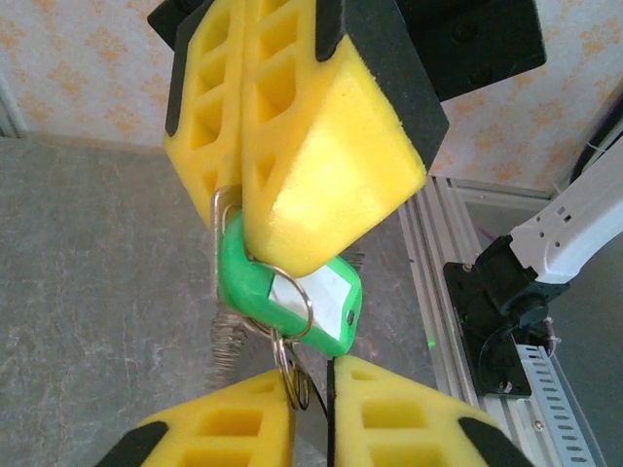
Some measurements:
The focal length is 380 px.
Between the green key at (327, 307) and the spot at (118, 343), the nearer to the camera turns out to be the green key at (327, 307).
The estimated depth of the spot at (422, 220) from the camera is 65.4 cm.
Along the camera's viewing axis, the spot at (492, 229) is 67.0 cm out.
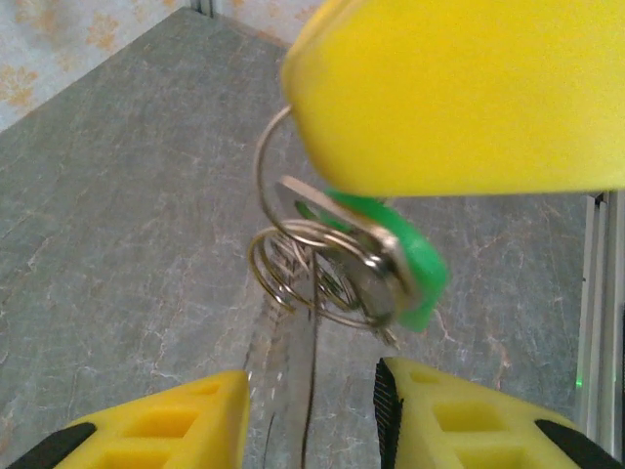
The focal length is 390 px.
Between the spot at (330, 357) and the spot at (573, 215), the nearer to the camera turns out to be the spot at (330, 357).
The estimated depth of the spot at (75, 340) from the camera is 34.6 cm.
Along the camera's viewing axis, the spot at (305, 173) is 49.0 cm out.
